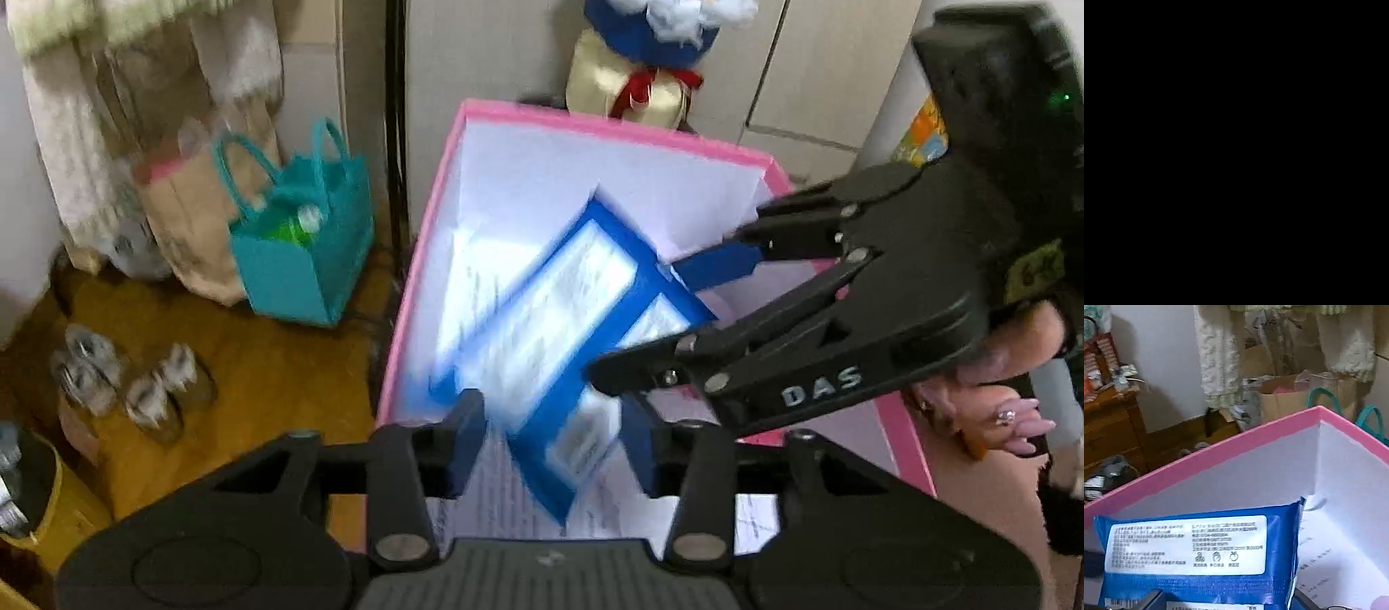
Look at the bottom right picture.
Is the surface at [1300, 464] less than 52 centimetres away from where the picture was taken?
yes
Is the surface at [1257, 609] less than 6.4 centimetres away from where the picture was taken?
no
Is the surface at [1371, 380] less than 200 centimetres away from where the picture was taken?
yes
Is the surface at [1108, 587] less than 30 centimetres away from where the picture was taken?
yes
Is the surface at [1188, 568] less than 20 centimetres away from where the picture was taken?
yes
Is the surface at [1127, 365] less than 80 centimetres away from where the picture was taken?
no
